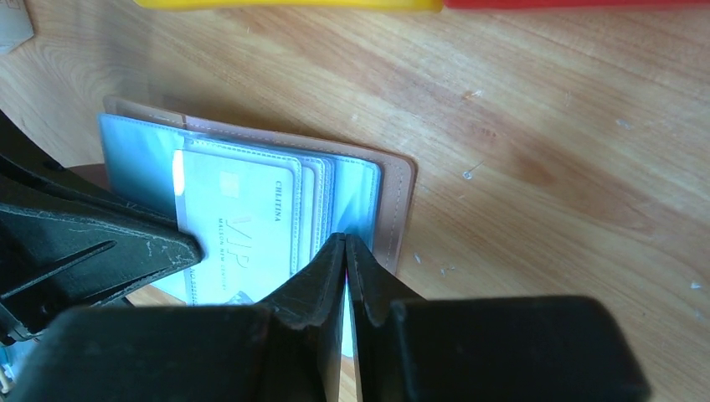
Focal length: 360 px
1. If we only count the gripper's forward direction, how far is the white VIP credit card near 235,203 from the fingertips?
13 mm
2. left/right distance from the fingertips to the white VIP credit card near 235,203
left by 42 mm
